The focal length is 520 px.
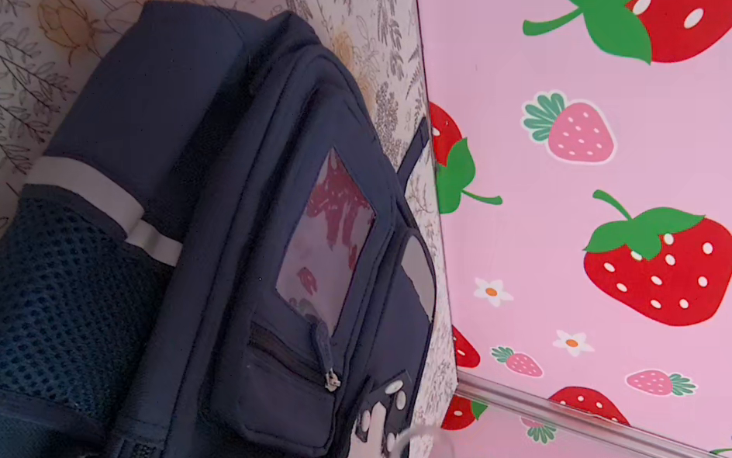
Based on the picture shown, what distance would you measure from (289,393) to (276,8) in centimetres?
20.1

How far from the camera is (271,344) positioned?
0.244 meters

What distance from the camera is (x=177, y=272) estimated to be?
0.210 metres

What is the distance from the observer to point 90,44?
23.4 centimetres

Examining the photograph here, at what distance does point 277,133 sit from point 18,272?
0.109 metres

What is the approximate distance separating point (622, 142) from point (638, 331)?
0.287 metres

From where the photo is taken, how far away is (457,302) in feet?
2.681

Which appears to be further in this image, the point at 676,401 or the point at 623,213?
the point at 676,401

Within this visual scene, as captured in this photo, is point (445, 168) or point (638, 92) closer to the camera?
point (638, 92)

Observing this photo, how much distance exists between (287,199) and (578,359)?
2.206 ft

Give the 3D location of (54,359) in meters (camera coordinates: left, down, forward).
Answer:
(0.102, 0.041, 0.180)

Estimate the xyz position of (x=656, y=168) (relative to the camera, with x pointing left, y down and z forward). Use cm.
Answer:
(-29.3, -5.5, 51.4)

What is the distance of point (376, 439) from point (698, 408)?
618 millimetres

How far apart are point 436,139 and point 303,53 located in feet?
1.235

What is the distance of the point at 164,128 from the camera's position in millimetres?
213

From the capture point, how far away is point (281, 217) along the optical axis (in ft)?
0.807

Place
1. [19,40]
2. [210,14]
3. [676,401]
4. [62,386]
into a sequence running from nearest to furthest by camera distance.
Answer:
[62,386]
[19,40]
[210,14]
[676,401]

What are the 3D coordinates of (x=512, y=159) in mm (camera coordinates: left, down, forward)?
(-165, -69, 592)

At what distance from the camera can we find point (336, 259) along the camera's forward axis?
0.309 m

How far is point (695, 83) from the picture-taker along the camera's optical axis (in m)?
0.448

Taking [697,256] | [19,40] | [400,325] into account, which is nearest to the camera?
[19,40]

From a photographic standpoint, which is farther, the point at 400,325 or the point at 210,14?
the point at 400,325

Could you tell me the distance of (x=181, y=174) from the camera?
8.67 inches
